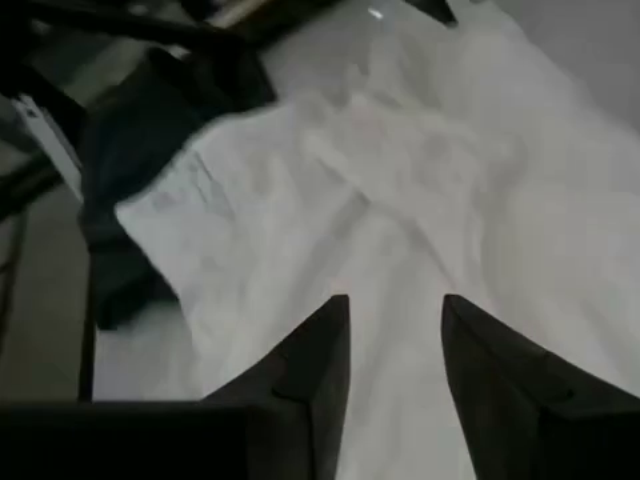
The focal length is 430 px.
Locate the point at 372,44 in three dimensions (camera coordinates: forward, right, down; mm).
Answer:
(433, 54, -197)

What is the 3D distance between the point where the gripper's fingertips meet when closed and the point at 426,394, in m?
0.161

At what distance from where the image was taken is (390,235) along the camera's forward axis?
0.994 ft

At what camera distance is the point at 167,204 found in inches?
15.19

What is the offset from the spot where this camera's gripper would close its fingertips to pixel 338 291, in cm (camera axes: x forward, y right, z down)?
(20.0, -0.6, 1.8)

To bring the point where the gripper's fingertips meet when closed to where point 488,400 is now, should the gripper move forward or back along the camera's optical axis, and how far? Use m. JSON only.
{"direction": "back", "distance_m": 0.032}

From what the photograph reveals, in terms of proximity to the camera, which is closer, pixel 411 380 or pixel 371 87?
pixel 411 380

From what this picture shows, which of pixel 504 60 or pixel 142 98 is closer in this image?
pixel 504 60

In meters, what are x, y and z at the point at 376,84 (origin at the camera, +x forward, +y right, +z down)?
(0.396, 0.053, -0.143)

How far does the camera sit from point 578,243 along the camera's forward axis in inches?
9.17

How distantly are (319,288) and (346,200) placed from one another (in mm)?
70

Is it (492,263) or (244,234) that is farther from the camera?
(244,234)

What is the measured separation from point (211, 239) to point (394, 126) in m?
0.177

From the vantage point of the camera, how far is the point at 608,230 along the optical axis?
0.755 ft

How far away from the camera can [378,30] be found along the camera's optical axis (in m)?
0.444

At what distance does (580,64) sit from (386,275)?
22.2 cm

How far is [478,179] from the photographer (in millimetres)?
283

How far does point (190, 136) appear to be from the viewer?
447 mm

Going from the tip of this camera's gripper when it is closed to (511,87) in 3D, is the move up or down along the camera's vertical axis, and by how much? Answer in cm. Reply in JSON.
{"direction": "up", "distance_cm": 13.4}

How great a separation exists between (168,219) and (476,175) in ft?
0.837

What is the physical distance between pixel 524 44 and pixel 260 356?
1.042 feet

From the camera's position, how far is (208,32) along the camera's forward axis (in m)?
0.472

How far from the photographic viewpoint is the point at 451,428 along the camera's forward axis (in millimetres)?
230

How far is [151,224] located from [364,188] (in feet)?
0.618

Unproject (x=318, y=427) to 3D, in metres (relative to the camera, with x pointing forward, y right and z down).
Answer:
(0.068, 0.000, 0.030)
